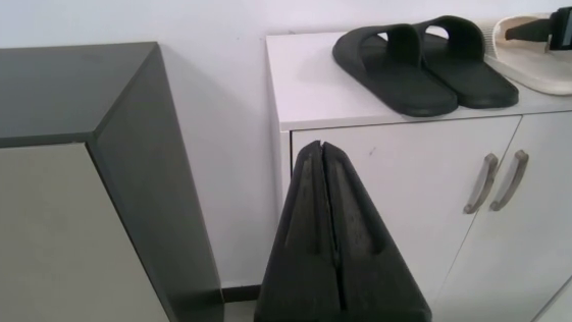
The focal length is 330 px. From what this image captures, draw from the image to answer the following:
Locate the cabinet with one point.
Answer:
[417,183]

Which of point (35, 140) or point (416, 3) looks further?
point (416, 3)

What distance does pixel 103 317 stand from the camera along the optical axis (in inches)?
22.16

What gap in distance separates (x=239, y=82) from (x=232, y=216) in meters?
0.40

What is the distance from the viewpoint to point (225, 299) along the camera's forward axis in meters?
1.00

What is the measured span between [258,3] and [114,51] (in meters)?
0.25

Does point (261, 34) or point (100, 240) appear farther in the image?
point (261, 34)

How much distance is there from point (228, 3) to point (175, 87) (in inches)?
7.46

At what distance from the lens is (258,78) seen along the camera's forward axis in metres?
0.66

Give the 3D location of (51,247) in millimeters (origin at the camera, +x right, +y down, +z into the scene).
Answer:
(-311, 114, 444)

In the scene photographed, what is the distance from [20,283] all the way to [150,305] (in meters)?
0.18

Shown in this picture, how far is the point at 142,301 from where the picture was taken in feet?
1.77

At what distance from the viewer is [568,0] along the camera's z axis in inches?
23.49

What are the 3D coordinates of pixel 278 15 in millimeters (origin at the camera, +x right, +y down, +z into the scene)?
(-12, -254, 588)

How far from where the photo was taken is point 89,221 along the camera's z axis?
41.8 centimetres

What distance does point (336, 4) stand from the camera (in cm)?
58.2

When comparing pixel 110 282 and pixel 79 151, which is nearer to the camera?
pixel 79 151

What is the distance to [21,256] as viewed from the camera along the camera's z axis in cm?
45.1
